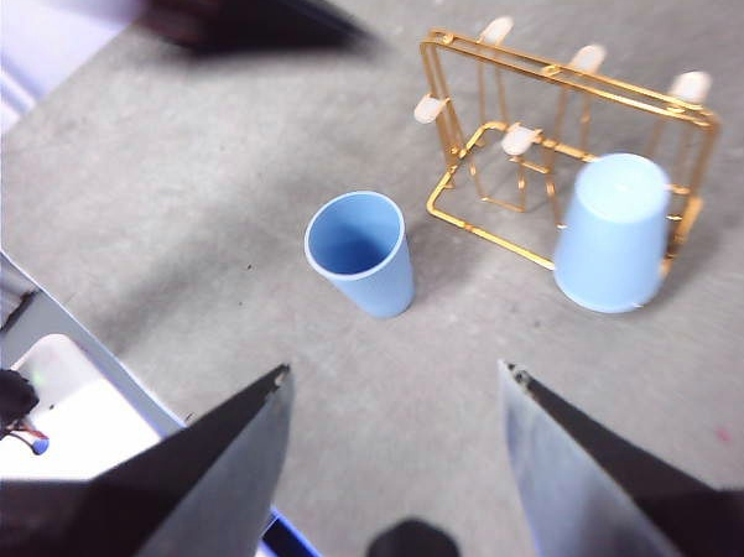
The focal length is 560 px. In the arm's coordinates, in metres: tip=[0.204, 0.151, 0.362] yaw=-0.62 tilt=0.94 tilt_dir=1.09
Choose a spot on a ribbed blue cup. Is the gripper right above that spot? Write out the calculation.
Ribbed blue cup: at (355, 240)
Going straight down, the gripper lands at: (488, 554)
Gap right in the image: about -0.100 m
Gap up in the image: about 0.250 m
Image right, in the arm's axes = (cos(yaw), sin(yaw)) = (cos(-0.62), sin(-0.62)) = (0.814, -0.581)
Image up, in the arm's axes = (-sin(yaw), cos(yaw)) = (0.581, 0.814)
Move = gap right * image right + gap up * image up = -0.100 * (0.814, -0.581) + 0.250 * (0.581, 0.814) = (0.064, 0.262) m
New position = tip + move = (0.204, 0.151) + (0.064, 0.262) = (0.268, 0.413) m
Distance to move = sqrt(0.064^2 + 0.262^2) = 0.270 m
Lined up (within 0.02 m)? 0.270 >= 0.02, so no
